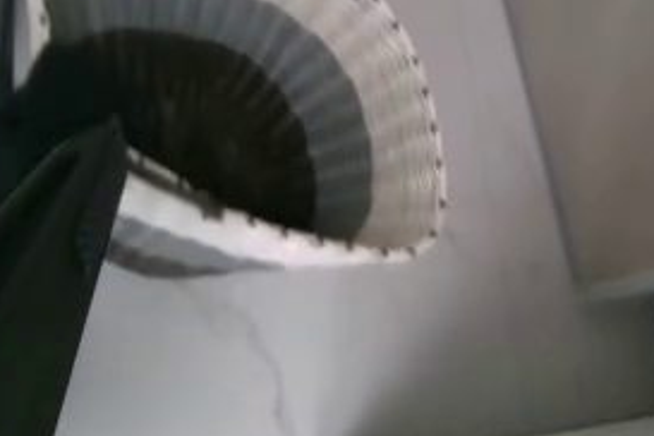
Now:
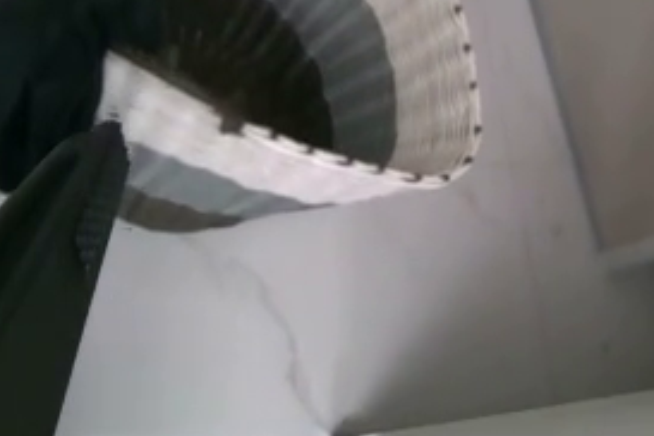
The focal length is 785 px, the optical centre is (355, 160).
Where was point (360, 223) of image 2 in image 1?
[345, 265]
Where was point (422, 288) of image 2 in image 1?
[404, 325]
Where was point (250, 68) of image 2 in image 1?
[240, 121]
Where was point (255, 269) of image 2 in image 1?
[244, 310]
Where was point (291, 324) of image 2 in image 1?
[277, 362]
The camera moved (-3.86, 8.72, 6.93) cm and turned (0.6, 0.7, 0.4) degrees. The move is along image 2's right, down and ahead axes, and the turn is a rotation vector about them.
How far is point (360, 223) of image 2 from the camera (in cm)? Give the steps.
In image 1: (345, 265)
Lens distortion: small
With the camera's turn undone = (345, 265) rotated by (-0.6, -0.7, -0.4) degrees = (336, 274)
Parallax in y = 274 − 223 = 51 px
Pixels from centre = 274 − 160 = 114 px
Depth = (focal length × move down − pixels from centre × move ahead) ÷ parallax = (785 × 8.72 − 114 × 6.93) ÷ 51 = (6845.2 − 790.02) ÷ 51 = 6055.18 ÷ 51 = 118.7 cm
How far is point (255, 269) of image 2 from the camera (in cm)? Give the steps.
In image 1: (244, 310)
Lens distortion: small
With the camera's turn undone = (244, 310) rotated by (-0.6, -0.7, -0.4) degrees = (235, 320)
Parallax in y = 320 − 269 = 51 px
Pixels from centre = 320 − 160 = 160 px
Depth = (focal length × move down − pixels from centre × move ahead) ÷ parallax = (785 × 8.72 − 160 × 6.93) ÷ 51 = (6845.2 − 1108.8) ÷ 51 = 5736.4 ÷ 51 = 112.5 cm
